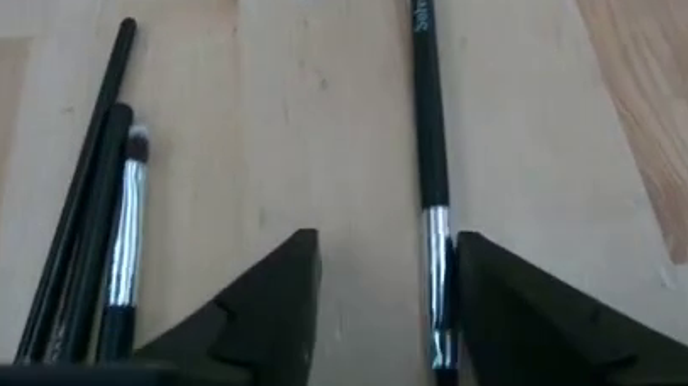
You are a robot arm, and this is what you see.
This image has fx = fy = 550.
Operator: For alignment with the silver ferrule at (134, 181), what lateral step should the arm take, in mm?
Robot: Left by 46 millimeters
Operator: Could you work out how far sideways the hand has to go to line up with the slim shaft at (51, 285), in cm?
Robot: Left by 5.7 centimeters
